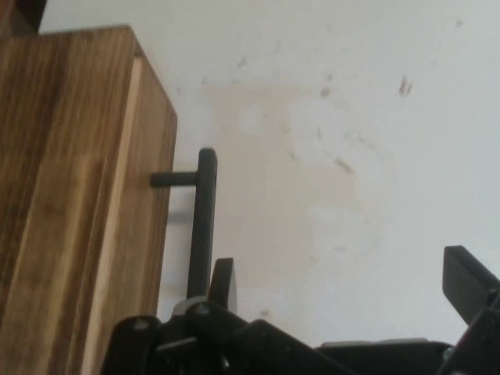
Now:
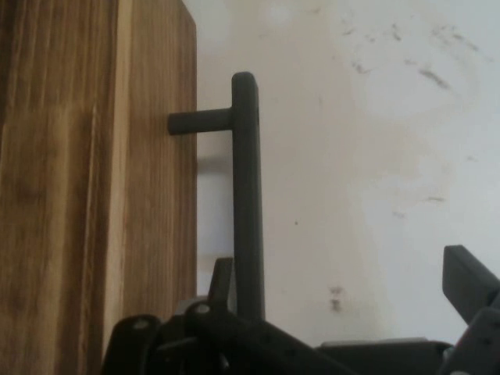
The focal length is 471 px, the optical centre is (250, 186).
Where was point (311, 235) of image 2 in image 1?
[250, 272]
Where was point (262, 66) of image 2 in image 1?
[224, 149]
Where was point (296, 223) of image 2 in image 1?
[239, 262]
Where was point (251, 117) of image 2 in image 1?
[210, 178]
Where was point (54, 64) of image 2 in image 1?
[81, 129]
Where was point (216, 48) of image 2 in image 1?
[191, 134]
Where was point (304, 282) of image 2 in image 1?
[242, 307]
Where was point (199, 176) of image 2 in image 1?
[169, 225]
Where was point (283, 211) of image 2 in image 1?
[230, 253]
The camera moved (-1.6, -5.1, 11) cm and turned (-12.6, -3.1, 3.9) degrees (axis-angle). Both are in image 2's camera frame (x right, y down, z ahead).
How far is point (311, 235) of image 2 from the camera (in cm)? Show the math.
Match in image 1: (250, 272)
Lens distortion: small
With the camera's turn undone = (250, 272) rotated by (12.6, 3.1, -3.9) degrees = (278, 167)
Shift in y = 167 − 235 = -68 px
Pixels from centre = 167 − 186 = -19 px
Depth = (focal length × move down − pixels from centre × move ahead) ÷ shift = (471 × (-5.1) − (-19) × 11) ÷ (-68) = (-2402.1 − (-209)) ÷ (-68) = -2193.1 ÷ (-68) = 32.3 cm
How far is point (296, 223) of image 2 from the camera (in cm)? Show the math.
Match in image 1: (239, 262)
Lens distortion: small
With the camera's turn undone = (239, 262) rotated by (12.6, 3.1, -3.9) degrees = (266, 157)
Shift in y = 157 − 223 = -66 px
Pixels from centre = 157 − 186 = -29 px
Depth = (focal length × move down − pixels from centre × move ahead) ÷ shift = (471 × (-5.1) − (-29) × 11) ÷ (-66) = (-2402.1 − (-319)) ÷ (-66) = -2083.1 ÷ (-66) = 31.6 cm
